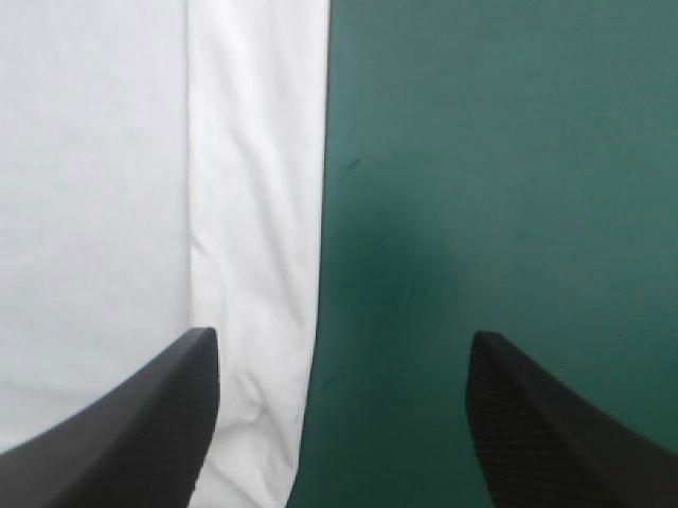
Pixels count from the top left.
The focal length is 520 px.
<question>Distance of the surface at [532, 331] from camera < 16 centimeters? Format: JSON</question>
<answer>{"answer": false}</answer>
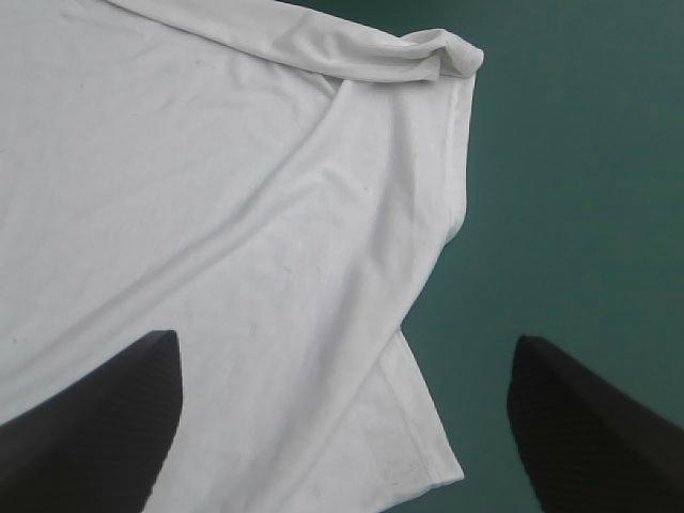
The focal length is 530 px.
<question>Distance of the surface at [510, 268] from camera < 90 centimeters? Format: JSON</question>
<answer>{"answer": true}</answer>
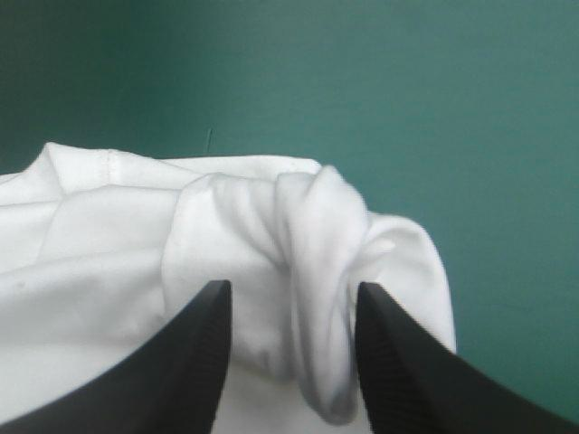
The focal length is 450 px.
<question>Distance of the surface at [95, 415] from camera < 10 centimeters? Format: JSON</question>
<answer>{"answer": true}</answer>
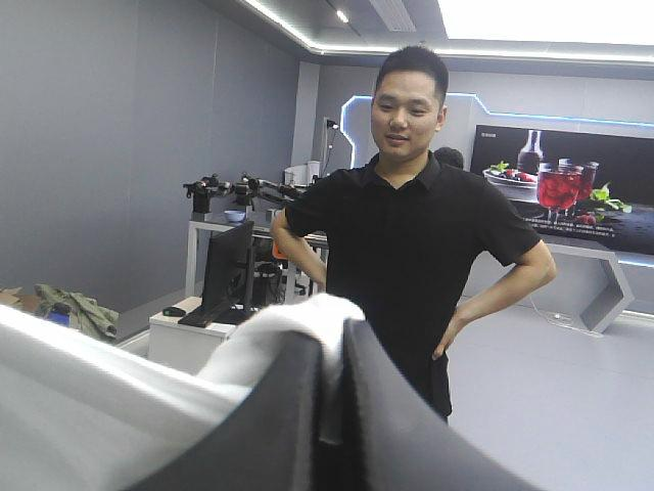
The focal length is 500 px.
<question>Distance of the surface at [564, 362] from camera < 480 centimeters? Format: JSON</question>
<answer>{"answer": true}</answer>
